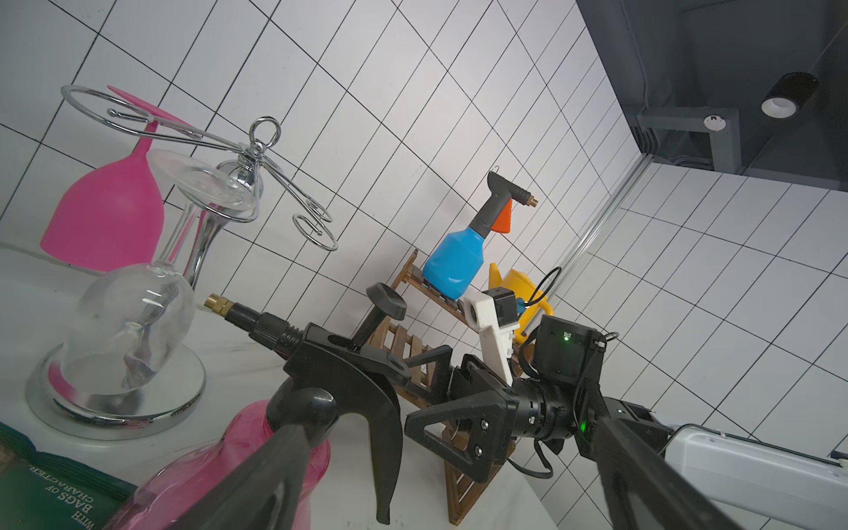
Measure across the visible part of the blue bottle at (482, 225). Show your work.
Real span: about 23.8 cm
Edge pixels: (433, 287), (515, 185)
Span in pixels = sqrt((515 - 433)^2 + (287 - 185)^2) = 131 px
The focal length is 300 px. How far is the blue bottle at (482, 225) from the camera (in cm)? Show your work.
Depth = focal length * real span / span in pixels = 300 * 23.8 / 131 = 54.5 cm
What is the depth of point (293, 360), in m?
0.213
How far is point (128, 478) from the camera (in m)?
0.283
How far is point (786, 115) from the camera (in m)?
1.452
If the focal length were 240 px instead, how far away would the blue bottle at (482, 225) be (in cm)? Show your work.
Depth = focal length * real span / span in pixels = 240 * 23.8 / 131 = 43.6 cm
